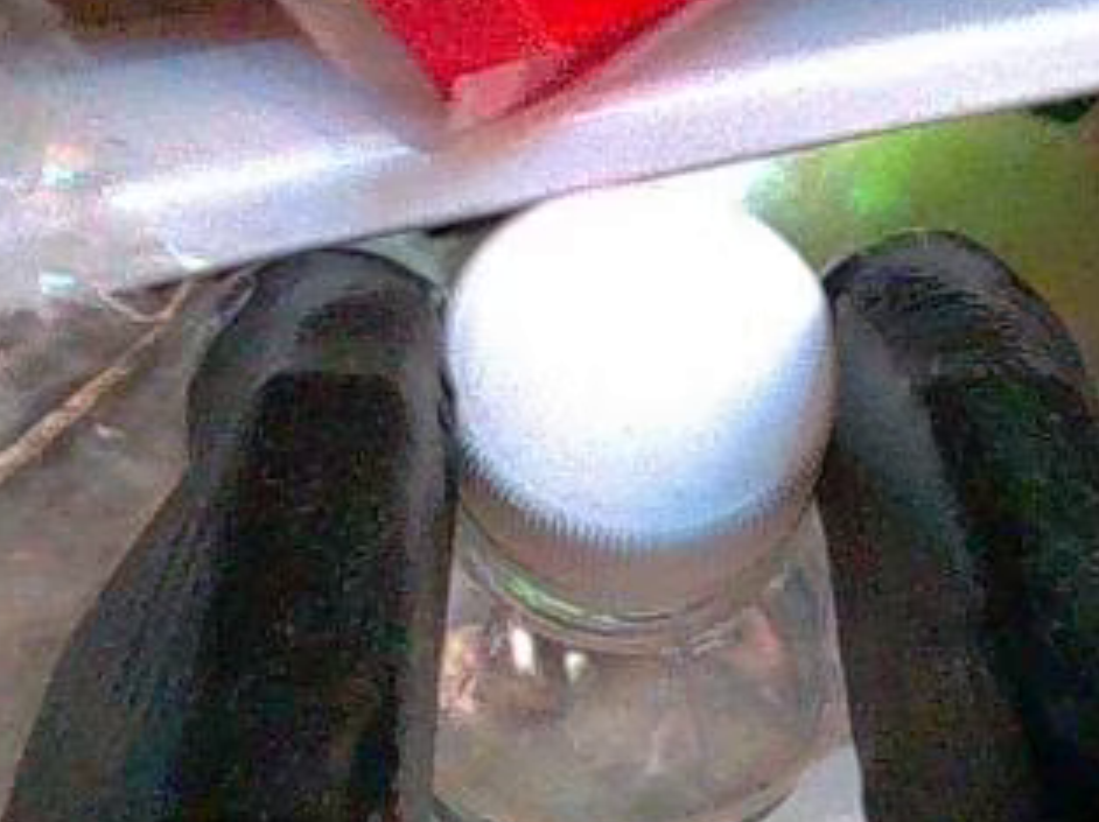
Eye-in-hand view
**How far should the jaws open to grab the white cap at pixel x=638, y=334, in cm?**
2.5 centimeters

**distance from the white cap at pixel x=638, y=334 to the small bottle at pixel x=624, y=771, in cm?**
5.0 centimeters

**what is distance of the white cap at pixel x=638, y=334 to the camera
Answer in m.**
0.097 meters

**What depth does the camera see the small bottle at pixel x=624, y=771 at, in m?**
0.126 meters

